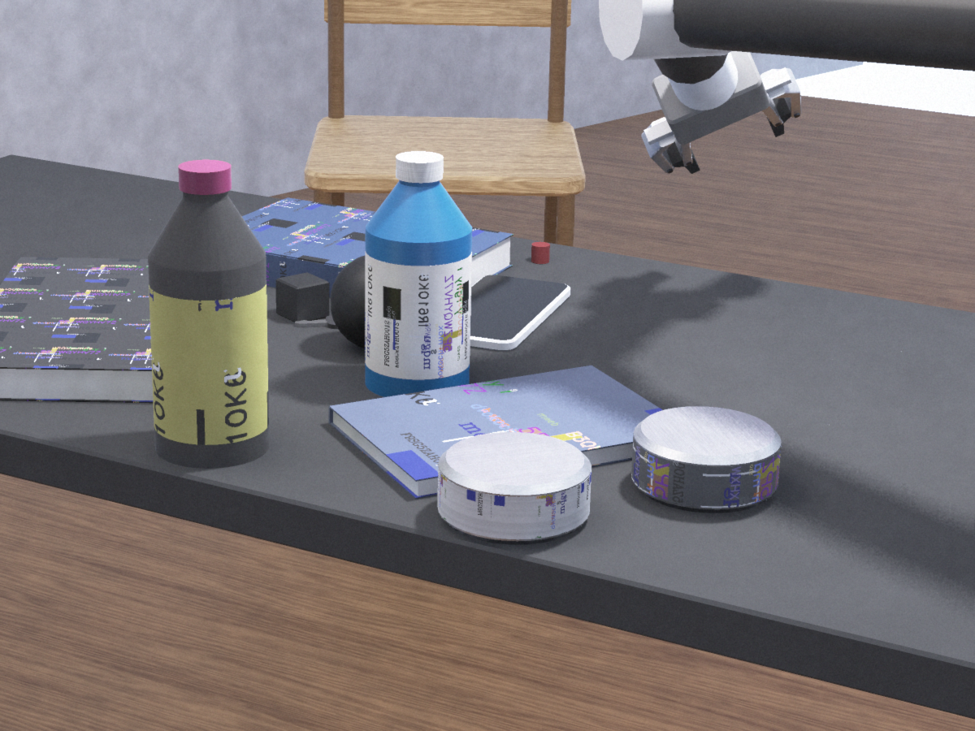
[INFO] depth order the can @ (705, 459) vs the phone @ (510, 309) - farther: The phone
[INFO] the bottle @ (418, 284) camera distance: 1.25 m
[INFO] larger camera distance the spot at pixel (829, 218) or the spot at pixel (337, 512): The spot at pixel (829, 218)
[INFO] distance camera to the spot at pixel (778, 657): 1.00 m
